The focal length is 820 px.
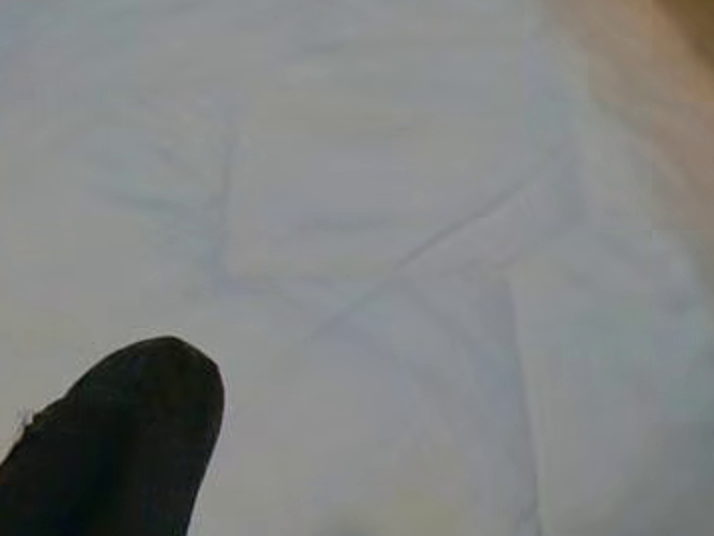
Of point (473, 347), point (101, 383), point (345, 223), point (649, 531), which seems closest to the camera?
point (101, 383)

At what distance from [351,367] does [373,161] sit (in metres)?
0.08

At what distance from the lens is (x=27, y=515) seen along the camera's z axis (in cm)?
6.7

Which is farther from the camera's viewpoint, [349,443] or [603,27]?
[603,27]

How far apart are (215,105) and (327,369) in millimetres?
126

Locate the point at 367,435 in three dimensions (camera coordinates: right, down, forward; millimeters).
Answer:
(3, 48, 231)

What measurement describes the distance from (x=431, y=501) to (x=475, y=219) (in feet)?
0.32

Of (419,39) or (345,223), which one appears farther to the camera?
(419,39)

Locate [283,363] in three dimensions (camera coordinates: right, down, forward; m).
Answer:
(-0.022, 0.029, 0.248)

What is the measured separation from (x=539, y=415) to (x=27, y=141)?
0.721ft

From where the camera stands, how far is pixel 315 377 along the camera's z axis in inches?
9.62

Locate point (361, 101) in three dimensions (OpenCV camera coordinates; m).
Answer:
(0.002, -0.061, 0.309)

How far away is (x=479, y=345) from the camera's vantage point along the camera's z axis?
244 mm

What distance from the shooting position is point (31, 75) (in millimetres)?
346

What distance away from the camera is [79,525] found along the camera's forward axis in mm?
67

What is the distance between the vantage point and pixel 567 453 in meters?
0.22

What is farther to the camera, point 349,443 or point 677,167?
point 677,167

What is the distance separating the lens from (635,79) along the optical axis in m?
0.30

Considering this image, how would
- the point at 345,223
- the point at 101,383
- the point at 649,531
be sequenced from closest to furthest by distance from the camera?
the point at 101,383
the point at 649,531
the point at 345,223

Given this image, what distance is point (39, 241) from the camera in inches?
11.48

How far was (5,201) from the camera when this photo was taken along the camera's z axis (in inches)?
12.02

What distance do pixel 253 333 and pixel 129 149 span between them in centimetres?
9.9

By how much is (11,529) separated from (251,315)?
0.641ft
